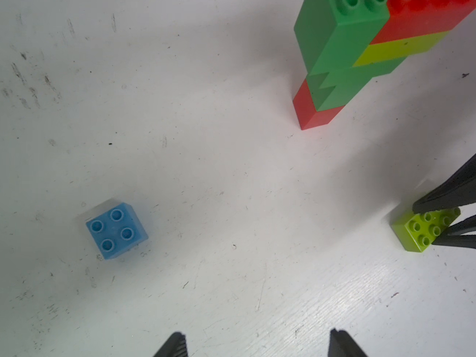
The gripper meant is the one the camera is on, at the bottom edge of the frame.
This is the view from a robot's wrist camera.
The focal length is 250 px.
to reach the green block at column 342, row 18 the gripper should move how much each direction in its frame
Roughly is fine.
40 millimeters right; 110 millimeters up; 84 millimeters forward
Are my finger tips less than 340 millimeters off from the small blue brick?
yes
